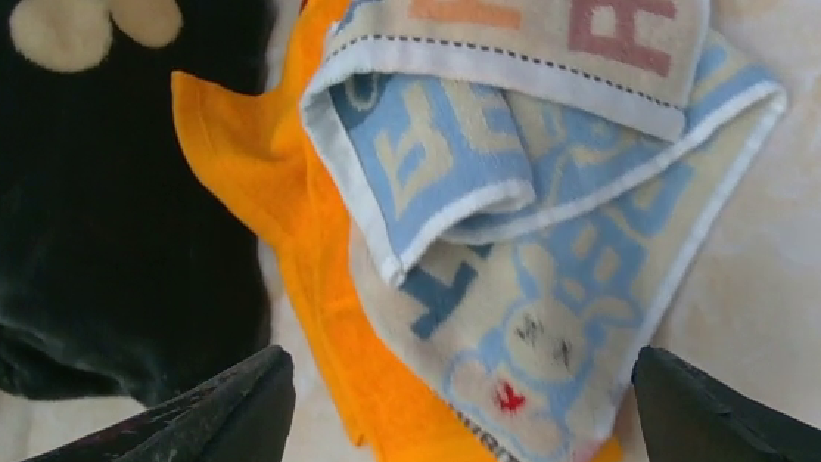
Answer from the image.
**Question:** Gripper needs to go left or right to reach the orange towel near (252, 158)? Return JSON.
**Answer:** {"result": "left"}

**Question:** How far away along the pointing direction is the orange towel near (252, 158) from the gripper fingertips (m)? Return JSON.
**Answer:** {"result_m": 0.191}

